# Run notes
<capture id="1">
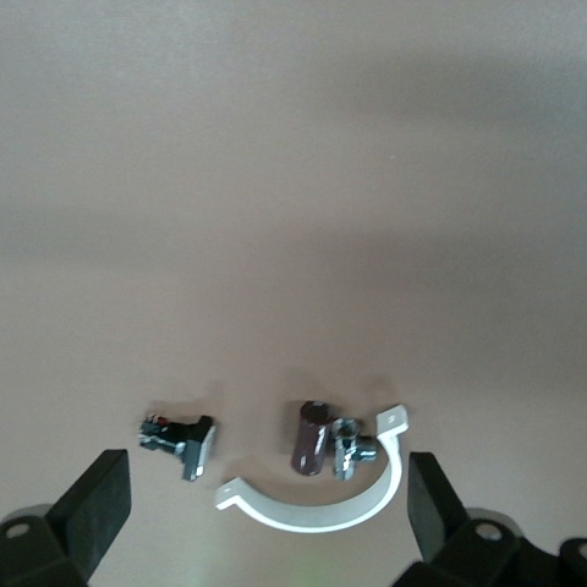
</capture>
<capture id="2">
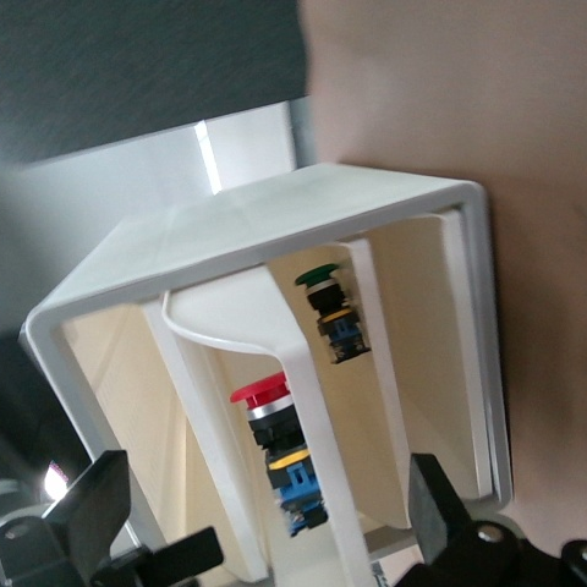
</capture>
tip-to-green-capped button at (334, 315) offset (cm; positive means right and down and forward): [3.8, -3.1, 21.4]
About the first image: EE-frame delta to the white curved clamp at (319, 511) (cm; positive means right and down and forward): [3.1, 17.4, 28.8]
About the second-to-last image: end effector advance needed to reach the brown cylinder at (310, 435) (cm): 22.4
